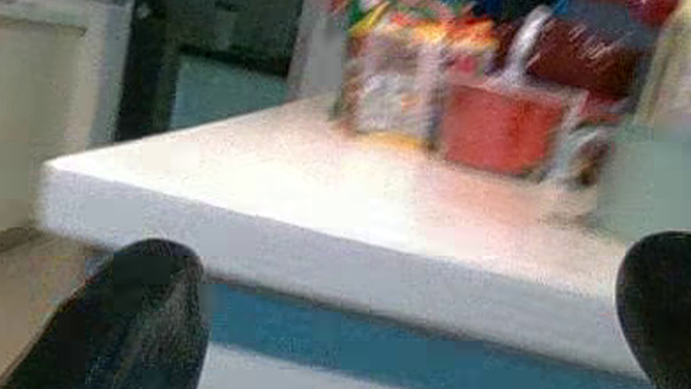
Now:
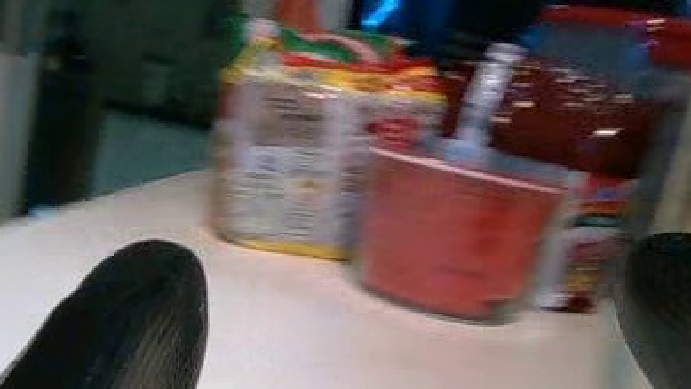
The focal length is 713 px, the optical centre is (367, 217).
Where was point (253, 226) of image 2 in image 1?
[374, 124]
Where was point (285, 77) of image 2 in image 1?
[392, 31]
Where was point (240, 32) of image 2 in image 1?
[361, 2]
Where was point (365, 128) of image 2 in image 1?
[443, 65]
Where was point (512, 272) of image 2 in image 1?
[535, 151]
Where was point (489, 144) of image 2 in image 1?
[525, 75]
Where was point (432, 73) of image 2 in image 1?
[489, 25]
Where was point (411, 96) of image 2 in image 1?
[474, 42]
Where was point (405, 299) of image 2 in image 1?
[471, 165]
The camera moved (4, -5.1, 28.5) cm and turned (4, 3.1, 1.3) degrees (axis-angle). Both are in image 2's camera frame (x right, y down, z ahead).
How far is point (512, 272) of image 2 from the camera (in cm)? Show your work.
In image 1: (535, 151)
Lens distortion: small
Without the rotation = (535, 151) rotated by (-4, -3.1, -1.3) degrees = (493, 198)
Parallax in y = 198 − 272 = -74 px
Pixels from centre = 198 − 217 = -19 px
Depth = (focal length × move down − pixels from centre × move ahead) ÷ parallax = (713 × (-5.1) − (-19) × 28.5) ÷ (-74) = (-3636.3 − (-541.5)) ÷ (-74) = -3094.8 ÷ (-74) = 41.8 cm
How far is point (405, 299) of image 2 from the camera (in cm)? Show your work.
In image 1: (471, 165)
Lens distortion: small
Without the rotation = (471, 165) rotated by (-4, -3.1, -1.3) degrees = (431, 213)
Parallax in y = 213 − 299 = -86 px
Pixels from centre = 213 − 217 = -4 px
Depth = (focal length × move down − pixels from centre × move ahead) ÷ parallax = (713 × (-5.1) − (-4) × 28.5) ÷ (-86) = (-3636.3 − (-114)) ÷ (-86) = -3522.3 ÷ (-86) = 41.0 cm
